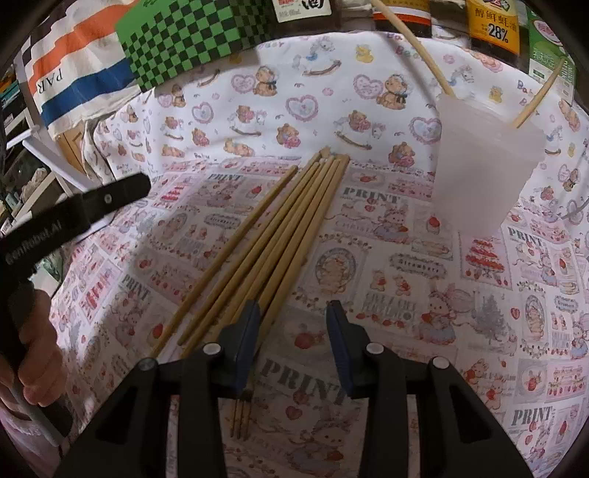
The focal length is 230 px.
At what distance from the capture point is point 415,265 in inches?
5.66

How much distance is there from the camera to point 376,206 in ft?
0.607

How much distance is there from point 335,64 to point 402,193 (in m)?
0.140

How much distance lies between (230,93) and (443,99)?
21.8 centimetres

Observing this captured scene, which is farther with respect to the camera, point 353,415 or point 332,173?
point 332,173

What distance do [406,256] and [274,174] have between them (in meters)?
0.165

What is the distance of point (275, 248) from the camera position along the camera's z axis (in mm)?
168

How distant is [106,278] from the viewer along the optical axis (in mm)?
190

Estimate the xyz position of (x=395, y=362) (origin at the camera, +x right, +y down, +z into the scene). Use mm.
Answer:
(35, 40, 65)

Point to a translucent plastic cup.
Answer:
[482,166]

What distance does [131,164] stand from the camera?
14.93 inches

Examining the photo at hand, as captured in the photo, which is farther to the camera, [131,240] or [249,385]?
[131,240]

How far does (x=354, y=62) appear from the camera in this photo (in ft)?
0.480

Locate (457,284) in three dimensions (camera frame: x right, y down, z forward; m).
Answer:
(0.116, 0.025, 0.126)

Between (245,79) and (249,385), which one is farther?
(245,79)

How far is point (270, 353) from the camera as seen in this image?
0.407 ft

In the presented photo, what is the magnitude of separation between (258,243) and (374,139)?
0.161 m

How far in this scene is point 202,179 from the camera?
0.885 feet
